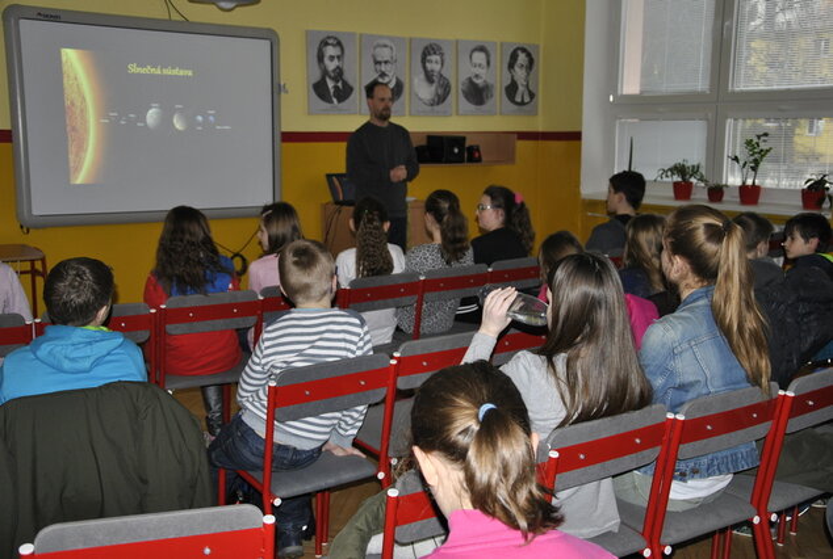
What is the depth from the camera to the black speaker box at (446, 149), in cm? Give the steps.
Edge pixels: (427, 149), (466, 149)
Actual size across the line of sight ≈ 32.6 cm
Apparent size = 466 − 427 = 39 px
Focal length ≈ 800 px
Distance from the camera = focal length × actual size ÷ apparent size = 800 × 32.6 ÷ 39 = 668.7 cm
